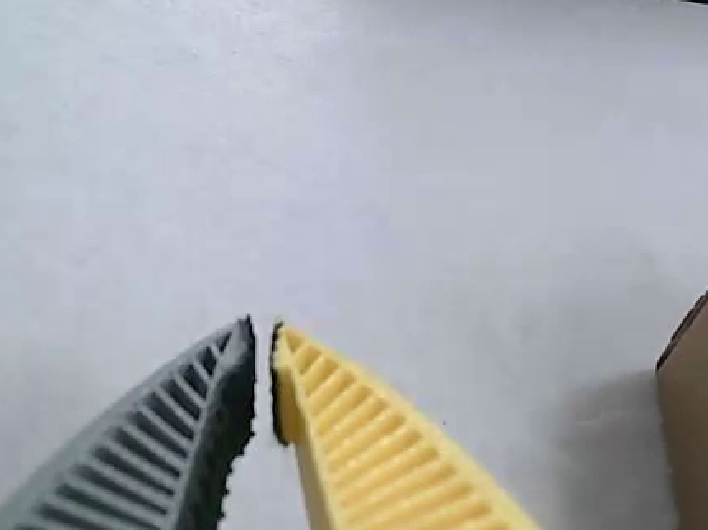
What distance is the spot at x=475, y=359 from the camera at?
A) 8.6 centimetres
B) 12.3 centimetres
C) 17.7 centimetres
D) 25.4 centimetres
D
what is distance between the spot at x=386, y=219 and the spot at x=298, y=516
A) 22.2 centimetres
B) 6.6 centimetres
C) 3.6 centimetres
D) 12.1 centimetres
D
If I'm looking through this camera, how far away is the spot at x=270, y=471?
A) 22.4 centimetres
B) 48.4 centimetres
A
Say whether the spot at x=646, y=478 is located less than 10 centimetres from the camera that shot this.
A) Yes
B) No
B
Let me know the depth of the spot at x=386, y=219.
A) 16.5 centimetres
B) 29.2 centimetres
B
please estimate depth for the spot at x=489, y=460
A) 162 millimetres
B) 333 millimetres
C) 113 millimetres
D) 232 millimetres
D
